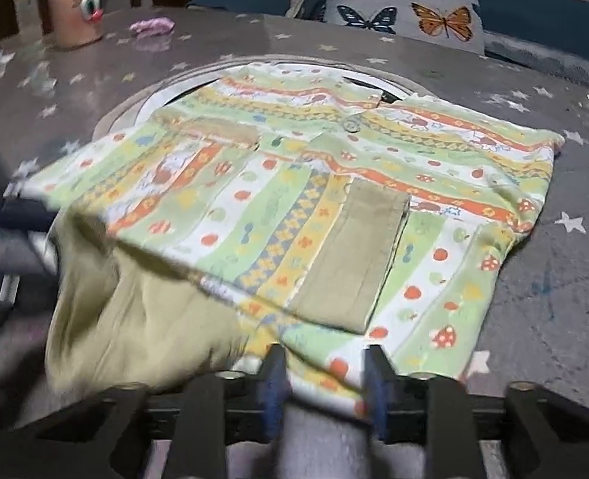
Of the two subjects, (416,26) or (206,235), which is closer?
(206,235)

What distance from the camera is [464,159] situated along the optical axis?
0.32 meters

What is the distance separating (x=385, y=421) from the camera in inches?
3.54

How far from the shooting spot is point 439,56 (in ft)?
1.81

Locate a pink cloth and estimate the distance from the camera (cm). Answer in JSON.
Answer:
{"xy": [152, 27], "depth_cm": 61.6}

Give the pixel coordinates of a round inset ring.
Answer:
(127, 113)

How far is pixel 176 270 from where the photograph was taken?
0.21 meters

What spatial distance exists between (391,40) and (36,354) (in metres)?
0.59

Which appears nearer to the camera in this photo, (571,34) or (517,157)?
(517,157)

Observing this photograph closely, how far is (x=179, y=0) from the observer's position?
8.373ft

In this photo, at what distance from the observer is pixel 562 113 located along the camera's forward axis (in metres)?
0.43

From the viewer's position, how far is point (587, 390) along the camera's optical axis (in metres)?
0.17

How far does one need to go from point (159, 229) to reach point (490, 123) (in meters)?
0.30

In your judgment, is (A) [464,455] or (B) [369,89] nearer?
(A) [464,455]

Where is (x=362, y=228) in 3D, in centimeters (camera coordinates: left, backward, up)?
(-3.6, -24.3, 0.6)

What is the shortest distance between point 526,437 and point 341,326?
0.13 m

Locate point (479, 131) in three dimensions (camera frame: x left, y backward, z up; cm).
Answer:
(-15.8, -36.5, 9.4)

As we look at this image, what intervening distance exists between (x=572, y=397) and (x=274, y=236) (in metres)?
0.17

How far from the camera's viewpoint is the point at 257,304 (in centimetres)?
19.9
